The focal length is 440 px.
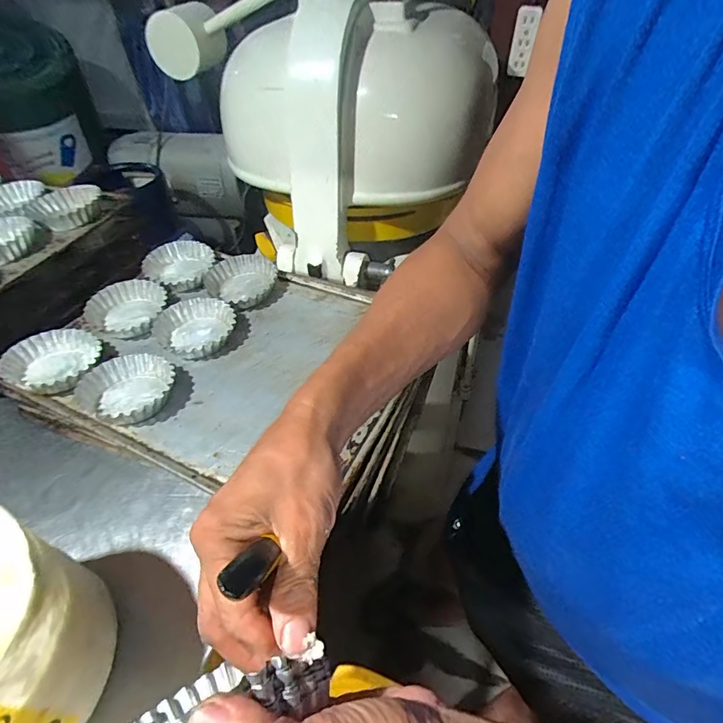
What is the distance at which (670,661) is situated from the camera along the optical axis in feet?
0.793

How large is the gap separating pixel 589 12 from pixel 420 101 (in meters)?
0.665

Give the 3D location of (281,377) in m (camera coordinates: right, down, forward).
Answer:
(-0.097, 0.019, 0.536)

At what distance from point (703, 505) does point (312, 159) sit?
2.928 ft

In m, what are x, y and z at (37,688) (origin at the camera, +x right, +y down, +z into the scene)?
(-0.209, 0.211, 0.286)

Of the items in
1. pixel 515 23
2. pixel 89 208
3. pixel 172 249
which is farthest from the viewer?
pixel 515 23

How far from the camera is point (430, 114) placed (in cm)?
84.4

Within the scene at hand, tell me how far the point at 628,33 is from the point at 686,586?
259 millimetres

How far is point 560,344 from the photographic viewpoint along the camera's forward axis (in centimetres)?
27.4

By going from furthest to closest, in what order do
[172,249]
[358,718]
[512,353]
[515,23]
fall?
[515,23], [172,249], [512,353], [358,718]

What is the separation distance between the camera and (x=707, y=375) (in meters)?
0.196

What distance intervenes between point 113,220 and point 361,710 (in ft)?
2.399

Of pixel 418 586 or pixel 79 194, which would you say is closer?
pixel 79 194

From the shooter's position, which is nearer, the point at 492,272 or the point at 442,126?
the point at 492,272

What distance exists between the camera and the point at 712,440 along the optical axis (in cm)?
19.8

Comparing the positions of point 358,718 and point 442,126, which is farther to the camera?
point 442,126

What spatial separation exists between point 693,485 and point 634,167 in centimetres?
15.2

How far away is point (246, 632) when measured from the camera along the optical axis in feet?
0.702

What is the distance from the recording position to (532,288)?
1.017ft

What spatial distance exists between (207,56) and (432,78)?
1.470 feet

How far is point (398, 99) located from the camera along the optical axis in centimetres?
74.3

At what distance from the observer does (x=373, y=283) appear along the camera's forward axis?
2.355ft

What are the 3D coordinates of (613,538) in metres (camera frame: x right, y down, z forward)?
(0.147, 0.103, 0.259)
